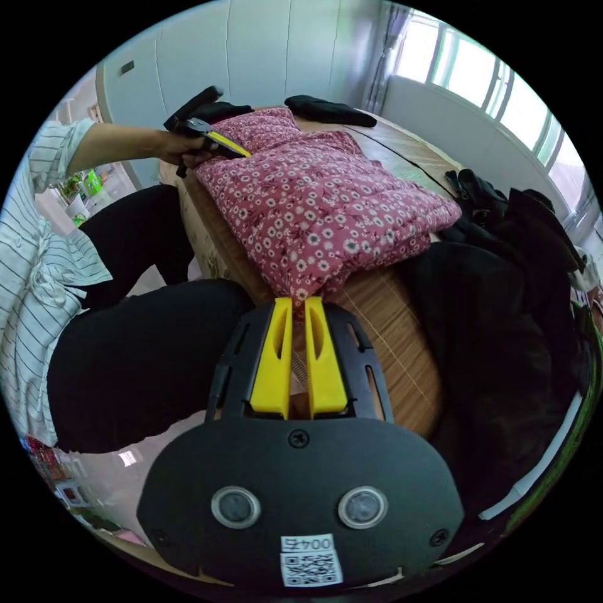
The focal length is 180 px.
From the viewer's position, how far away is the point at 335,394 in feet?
0.213

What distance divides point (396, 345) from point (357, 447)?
0.248 meters

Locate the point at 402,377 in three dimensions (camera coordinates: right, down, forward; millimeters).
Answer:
(153, 107, 234)

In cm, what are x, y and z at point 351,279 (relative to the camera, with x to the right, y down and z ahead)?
(8.2, -4.8, 28.9)

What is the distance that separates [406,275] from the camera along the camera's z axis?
0.297m

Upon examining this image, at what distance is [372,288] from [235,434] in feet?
0.950

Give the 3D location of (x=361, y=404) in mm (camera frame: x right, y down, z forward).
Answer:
(23, 38, 61)

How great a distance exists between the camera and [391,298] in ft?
0.926

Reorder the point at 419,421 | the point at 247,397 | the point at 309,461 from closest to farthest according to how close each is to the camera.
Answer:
the point at 309,461 → the point at 247,397 → the point at 419,421

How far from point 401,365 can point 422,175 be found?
73.7 centimetres

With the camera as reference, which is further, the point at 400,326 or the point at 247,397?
the point at 400,326

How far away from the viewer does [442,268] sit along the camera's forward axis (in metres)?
0.268

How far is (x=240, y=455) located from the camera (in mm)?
40

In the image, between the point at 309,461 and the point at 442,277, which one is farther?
the point at 442,277

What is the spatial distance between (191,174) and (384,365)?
0.646 metres

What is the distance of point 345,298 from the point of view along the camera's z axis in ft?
0.905

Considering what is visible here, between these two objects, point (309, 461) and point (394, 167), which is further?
point (394, 167)

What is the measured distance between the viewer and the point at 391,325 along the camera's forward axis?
26.5cm

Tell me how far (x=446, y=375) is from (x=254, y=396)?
31.4cm

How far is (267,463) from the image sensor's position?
0.127ft

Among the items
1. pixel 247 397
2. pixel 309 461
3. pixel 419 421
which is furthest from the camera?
pixel 419 421

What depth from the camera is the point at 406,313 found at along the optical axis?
0.896 feet

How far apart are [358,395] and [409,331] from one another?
251 mm
